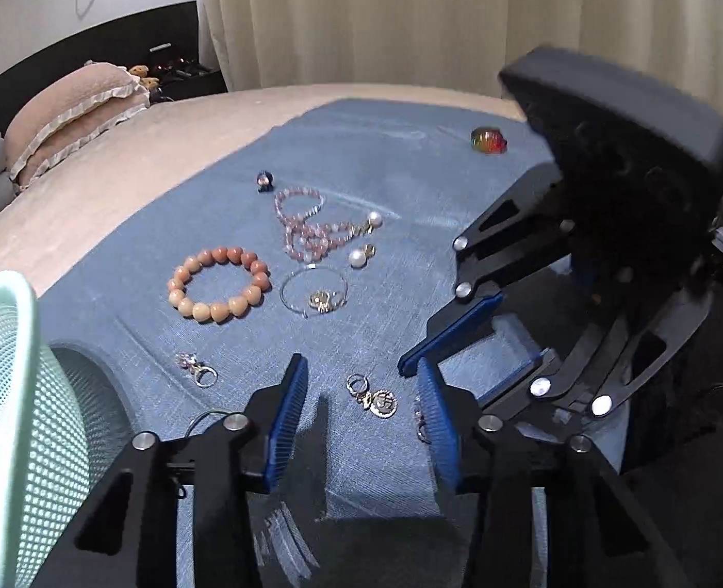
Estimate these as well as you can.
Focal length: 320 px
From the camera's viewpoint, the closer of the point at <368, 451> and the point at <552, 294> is the point at <368, 451>.
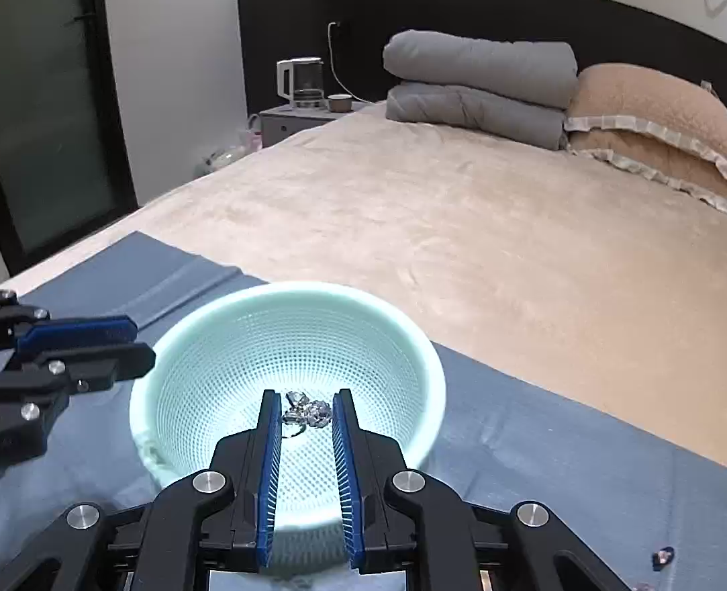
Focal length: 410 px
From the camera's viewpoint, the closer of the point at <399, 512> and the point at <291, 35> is the point at <399, 512>.
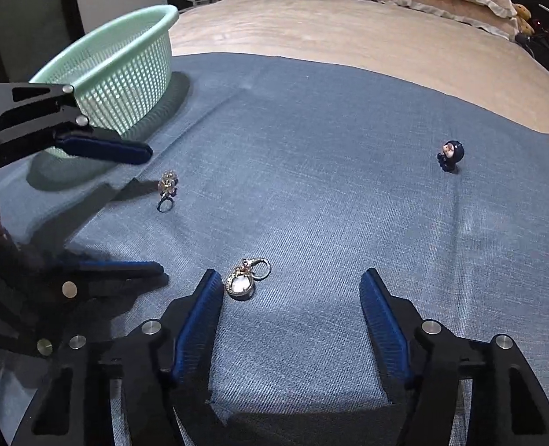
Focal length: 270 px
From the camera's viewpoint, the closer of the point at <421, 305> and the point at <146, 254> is the point at <421, 305>.
